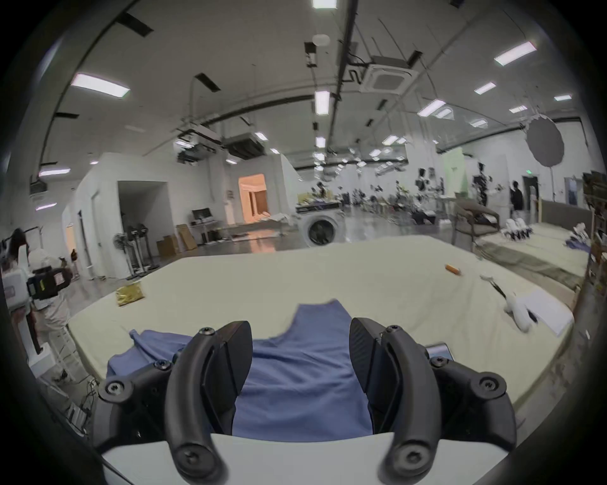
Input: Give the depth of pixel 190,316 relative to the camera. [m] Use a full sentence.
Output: Pixel 190,316 appears at a camera distance of 0.506 meters.
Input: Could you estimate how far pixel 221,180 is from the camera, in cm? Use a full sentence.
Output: Looking through the camera, pixel 221,180 is about 643.5 centimeters away.
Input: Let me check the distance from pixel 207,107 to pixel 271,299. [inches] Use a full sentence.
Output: The estimated distance from pixel 271,299 to pixel 207,107 is 309.3 inches.
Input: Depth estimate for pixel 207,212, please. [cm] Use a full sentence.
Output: Pixel 207,212 sits 600.1 centimeters from the camera.
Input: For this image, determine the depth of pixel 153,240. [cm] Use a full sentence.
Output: The camera is separated from pixel 153,240 by 489.3 centimeters.
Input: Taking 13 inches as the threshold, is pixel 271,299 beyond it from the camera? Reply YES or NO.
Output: YES
